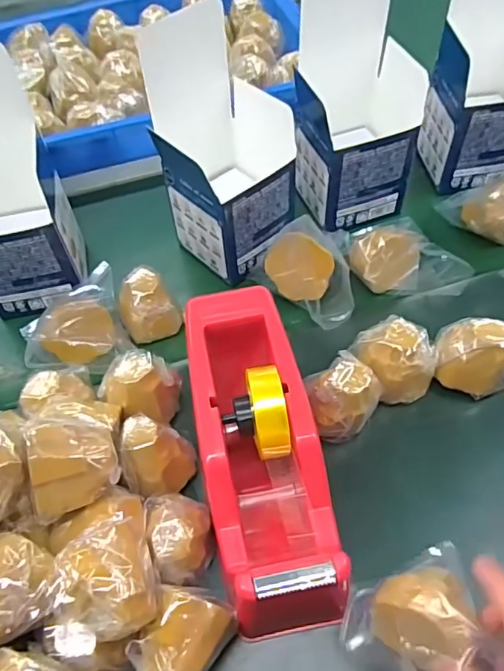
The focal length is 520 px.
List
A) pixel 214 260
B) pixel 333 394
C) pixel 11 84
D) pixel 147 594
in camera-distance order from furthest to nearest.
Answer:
pixel 214 260 > pixel 11 84 > pixel 333 394 > pixel 147 594

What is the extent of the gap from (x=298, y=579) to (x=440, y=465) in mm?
186

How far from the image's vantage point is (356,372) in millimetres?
359

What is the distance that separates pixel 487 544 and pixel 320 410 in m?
0.15

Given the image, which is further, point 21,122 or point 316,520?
point 21,122

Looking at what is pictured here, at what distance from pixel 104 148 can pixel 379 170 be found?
281 mm

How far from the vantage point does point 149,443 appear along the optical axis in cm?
32.9

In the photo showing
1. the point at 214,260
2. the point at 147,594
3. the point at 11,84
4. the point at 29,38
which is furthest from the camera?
the point at 29,38

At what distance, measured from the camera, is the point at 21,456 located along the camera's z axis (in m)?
0.27

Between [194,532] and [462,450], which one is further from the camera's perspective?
[462,450]

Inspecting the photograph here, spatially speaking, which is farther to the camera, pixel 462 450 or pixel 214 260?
pixel 214 260

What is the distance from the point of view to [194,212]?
1.477ft

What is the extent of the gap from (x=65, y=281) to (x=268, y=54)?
0.36 m

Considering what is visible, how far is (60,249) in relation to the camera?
0.42m

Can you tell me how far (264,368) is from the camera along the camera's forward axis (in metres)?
0.31

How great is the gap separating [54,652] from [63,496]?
0.267 feet

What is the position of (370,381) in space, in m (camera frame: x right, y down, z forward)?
(0.081, 0.033, 0.359)

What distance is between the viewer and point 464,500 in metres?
0.36

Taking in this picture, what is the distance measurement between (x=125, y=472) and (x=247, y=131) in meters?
0.31

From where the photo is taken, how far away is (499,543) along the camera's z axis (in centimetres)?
34.3

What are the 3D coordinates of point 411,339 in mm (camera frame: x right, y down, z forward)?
(113, 4, 376)

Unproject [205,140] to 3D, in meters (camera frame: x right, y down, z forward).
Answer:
(-0.039, -0.160, 0.458)

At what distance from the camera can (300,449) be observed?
299mm
